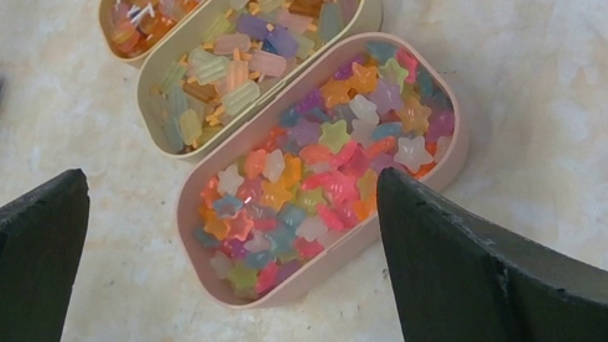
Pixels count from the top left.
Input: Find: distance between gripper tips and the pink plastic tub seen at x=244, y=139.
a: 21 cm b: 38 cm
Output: a
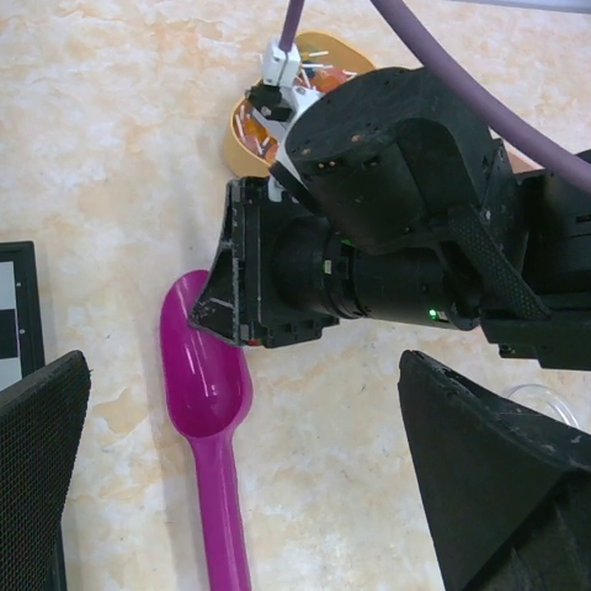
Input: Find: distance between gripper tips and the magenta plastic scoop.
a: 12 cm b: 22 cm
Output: b
